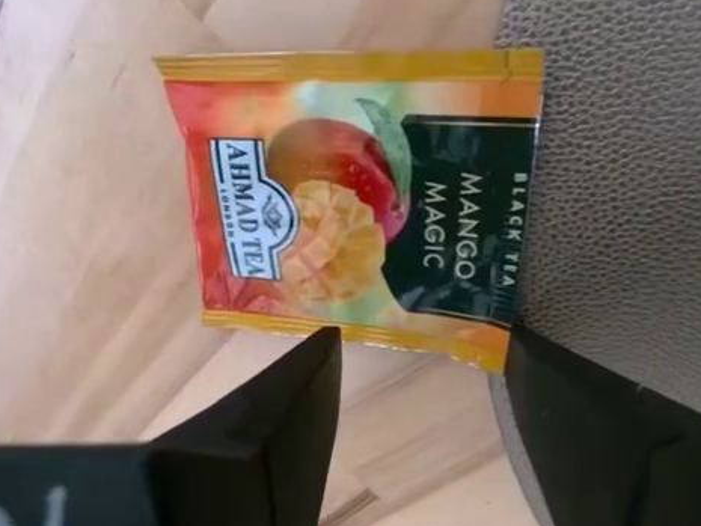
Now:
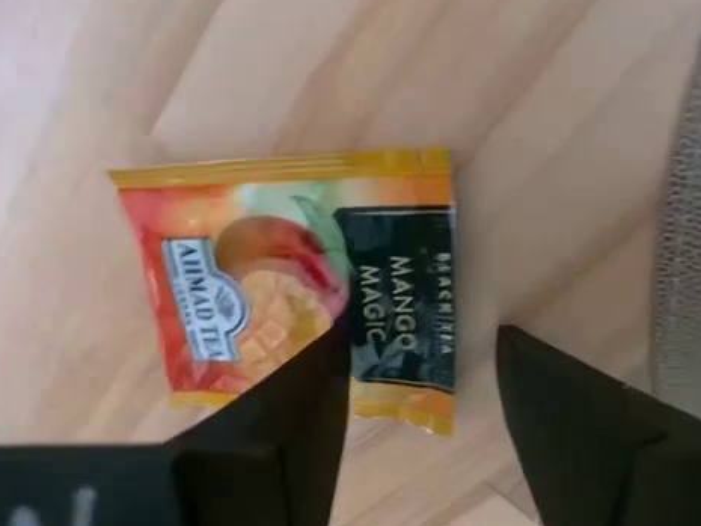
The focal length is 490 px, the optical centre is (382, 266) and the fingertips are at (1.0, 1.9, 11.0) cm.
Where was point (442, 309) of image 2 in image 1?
[511, 236]
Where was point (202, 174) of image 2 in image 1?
[259, 67]
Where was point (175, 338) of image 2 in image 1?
[214, 250]
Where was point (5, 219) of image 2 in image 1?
[38, 109]
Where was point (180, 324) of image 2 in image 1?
[220, 235]
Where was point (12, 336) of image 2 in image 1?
[40, 241]
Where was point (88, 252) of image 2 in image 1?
[125, 150]
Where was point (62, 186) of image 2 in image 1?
[101, 75]
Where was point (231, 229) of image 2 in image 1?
[286, 132]
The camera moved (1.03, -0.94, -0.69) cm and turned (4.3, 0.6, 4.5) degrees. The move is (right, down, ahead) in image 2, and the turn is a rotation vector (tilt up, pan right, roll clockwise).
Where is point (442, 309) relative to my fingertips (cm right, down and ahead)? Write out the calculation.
Match in image 1: (511, 236)
Lens distortion: small
Without the rotation = (511, 236) rotated by (-4.3, -0.6, -4.5) degrees = (504, 263)
Disparity in x = 504 - 442 = 62 px
Pixels from centre = 504 - 382 = 122 px
Depth = (focal length · move right - pixels from centre · move ahead) / disparity = (490 · 1.03 - 122 · (-0.69)) / 62 = (504.7 - (-84.18)) / 62 = 588.88 / 62 = 9.5 cm
Right of the camera = (x - centre x) · depth / focal length = (442 - 382) · 9.5 / 490 = 1.2 cm
Down from the camera = (y - centre y) · depth / focal length = (309 - 266) · 9.5 / 490 = 0.8 cm
From the fingertips = (right, down, depth) - fingertips = (1.2, 0.8, 9.5) - (1.0, 1.9, 11.0) = (0.2, -1.1, -1.5) cm
If I closed now, would that point be between the fingertips? maybe
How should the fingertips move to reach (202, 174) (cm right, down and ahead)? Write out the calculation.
Match in image 1: (259, 67)
Lens distortion: small
Without the rotation = (259, 67) rotated by (-4.3, -0.6, -4.5) degrees = (243, 118)
Disparity in y = 118 - 174 = -56 px
Pixels from centre = 118 - 266 = -148 px
Depth = (focal length · move down - pixels from centre · move ahead) / disparity = (490 · (-0.94) - (-148) · (-0.69)) / (-56) = (-460.6 - 102.12) / (-56) = -562.72 / (-56) = 10.0 cm
Right of the camera = (x - centre x) · depth / focal length = (202 - 382) · 10.0 / 490 = -3.7 cm
Down from the camera = (y - centre y) · depth / focal length = (174 - 266) · 10.0 / 490 = -1.9 cm
From the fingertips = (right, down, depth) - fingertips = (-3.7, -1.9, 10.0) - (1.0, 1.9, 11.0) = (-4.7, -3.8, -1.0) cm
If I closed now, would that point be between the fingertips? no
